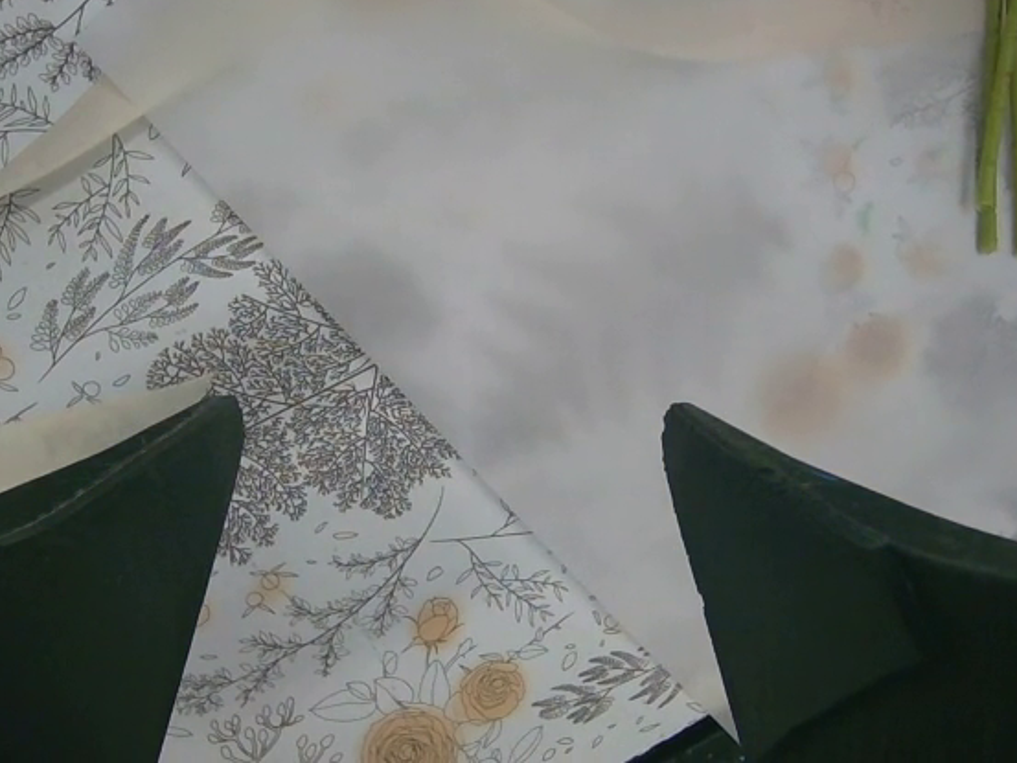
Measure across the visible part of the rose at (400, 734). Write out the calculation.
True size ≈ 3.5 cm
Endpoints: (366, 734), (453, 734)
Size in the image = 453 − 366 = 87 px
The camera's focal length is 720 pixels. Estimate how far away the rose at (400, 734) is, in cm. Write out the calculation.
Distance from the camera = focal length × true size / size in the image = 720 × 3.5 / 87 = 29.0 cm
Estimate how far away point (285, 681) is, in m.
0.279
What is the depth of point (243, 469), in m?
0.267
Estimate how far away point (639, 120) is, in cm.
27.6
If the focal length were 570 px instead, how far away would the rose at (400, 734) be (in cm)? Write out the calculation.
Distance from the camera = focal length × true size / size in the image = 570 × 3.5 / 87 = 22.9 cm
